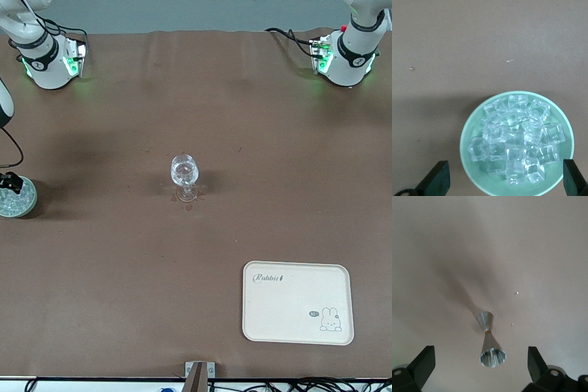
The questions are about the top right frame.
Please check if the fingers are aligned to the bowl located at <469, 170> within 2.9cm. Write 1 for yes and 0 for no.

0

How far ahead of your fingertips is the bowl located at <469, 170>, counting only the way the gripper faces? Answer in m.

Roughly 0.059m.

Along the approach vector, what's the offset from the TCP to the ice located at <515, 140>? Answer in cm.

Roughly 8.2cm.

